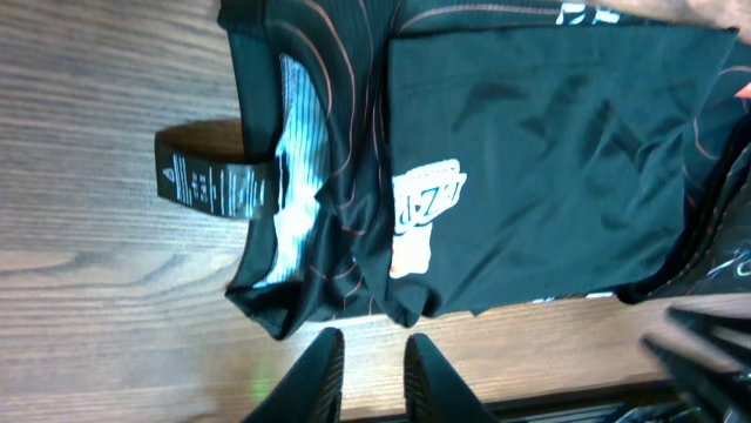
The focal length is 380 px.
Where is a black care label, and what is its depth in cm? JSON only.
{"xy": [228, 189], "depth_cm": 15.2}
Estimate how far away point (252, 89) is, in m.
0.14
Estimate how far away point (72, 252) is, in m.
0.17
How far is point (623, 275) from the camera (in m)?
0.25
